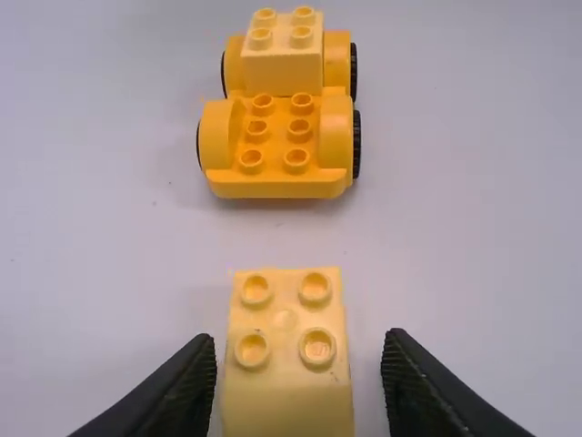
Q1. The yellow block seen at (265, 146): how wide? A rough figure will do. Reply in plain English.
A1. That'd be about 54 mm.

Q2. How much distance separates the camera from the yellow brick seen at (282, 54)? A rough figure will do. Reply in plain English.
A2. It's 137 mm away.

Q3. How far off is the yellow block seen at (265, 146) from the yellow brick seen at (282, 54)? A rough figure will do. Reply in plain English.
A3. Close to 37 mm.

